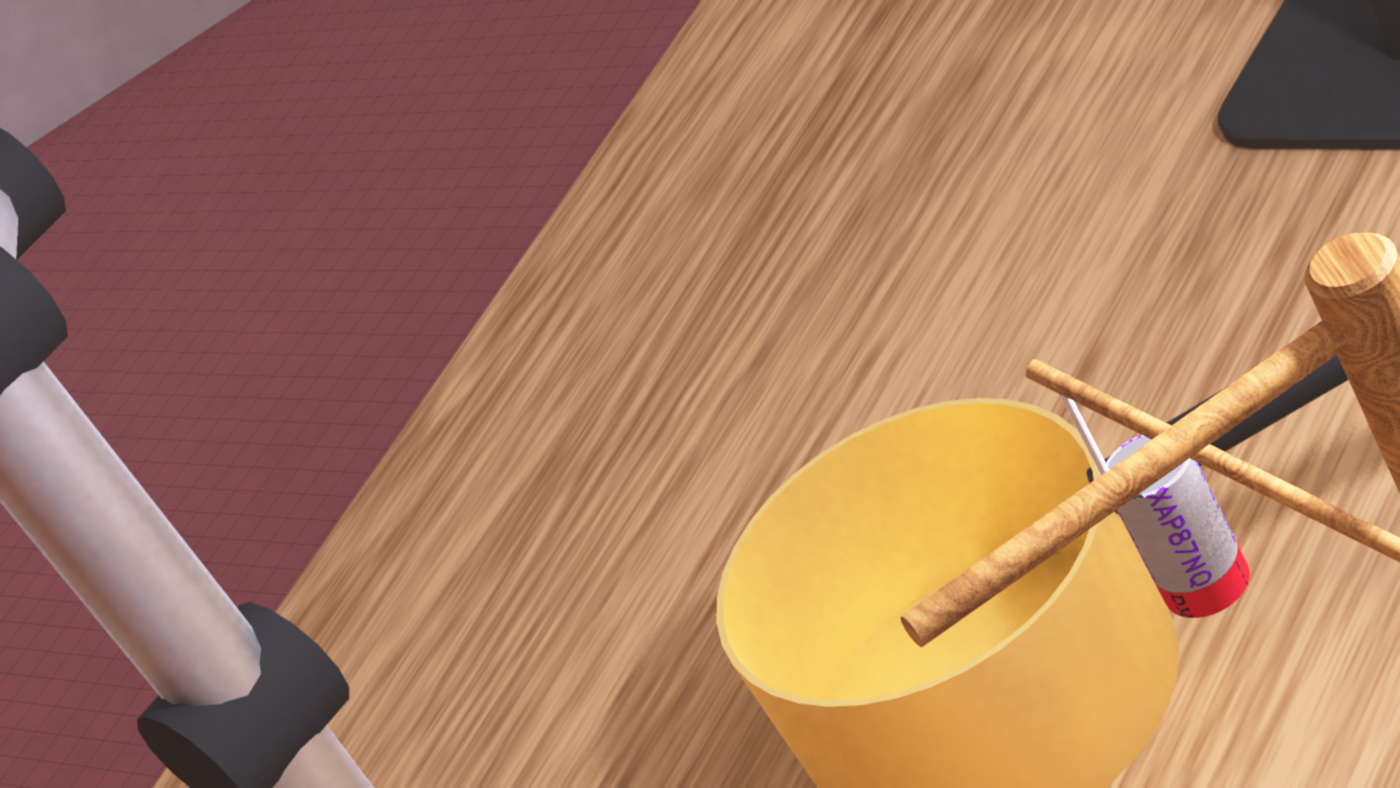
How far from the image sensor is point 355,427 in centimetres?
345.5

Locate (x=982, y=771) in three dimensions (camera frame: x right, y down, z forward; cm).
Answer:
(11.2, 14.9, 131.9)

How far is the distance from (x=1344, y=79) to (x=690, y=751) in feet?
1.50

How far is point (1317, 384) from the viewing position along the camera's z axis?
1306mm

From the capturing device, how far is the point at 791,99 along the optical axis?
1.83 meters

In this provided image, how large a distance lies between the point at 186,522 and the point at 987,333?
1992 millimetres

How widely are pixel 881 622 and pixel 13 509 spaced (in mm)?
418

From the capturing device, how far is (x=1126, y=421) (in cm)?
88.8

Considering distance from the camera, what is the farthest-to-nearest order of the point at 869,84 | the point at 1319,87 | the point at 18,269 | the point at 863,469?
1. the point at 869,84
2. the point at 1319,87
3. the point at 863,469
4. the point at 18,269

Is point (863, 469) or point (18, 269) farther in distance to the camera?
point (863, 469)

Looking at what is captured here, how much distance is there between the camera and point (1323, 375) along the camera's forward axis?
4.280 feet

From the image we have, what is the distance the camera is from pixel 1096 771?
4.389 feet

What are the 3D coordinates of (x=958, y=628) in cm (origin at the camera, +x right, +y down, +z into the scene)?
(11.2, 10.2, 144.6)

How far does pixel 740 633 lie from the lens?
1.39m

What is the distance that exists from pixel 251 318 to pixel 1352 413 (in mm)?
2400

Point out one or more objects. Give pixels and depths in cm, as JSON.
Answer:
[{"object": "pot", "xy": [907, 542], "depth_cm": 145.7}]

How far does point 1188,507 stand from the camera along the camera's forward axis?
3.028 ft
